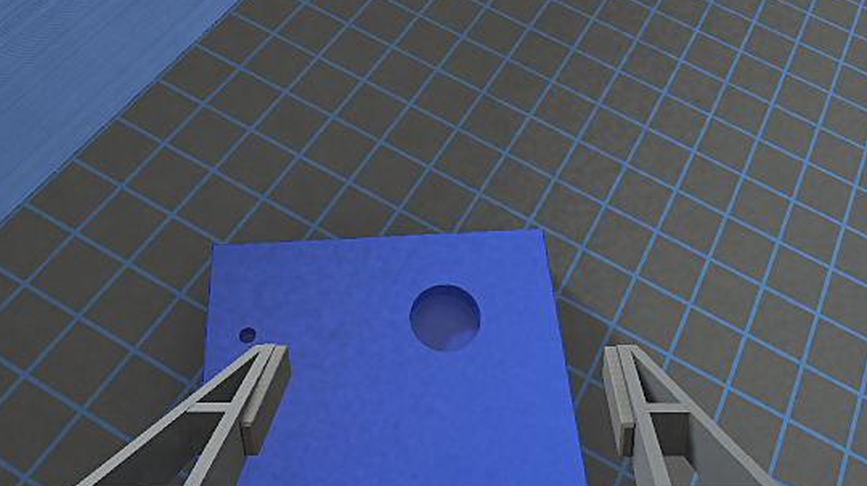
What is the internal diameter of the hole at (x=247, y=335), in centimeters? 0.5
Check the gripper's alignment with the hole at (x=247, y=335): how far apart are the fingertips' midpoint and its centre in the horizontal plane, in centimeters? 5.8
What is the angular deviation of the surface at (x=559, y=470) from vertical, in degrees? 90
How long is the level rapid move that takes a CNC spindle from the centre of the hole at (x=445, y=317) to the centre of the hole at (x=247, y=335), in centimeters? 5.6
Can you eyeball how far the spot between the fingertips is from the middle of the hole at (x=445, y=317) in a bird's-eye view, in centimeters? 3.7
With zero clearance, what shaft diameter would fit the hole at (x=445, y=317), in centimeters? 2.1
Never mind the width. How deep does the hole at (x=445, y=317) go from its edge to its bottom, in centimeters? 0.8
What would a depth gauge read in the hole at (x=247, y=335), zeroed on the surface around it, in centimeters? 0.5
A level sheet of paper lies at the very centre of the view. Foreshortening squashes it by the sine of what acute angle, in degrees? 63
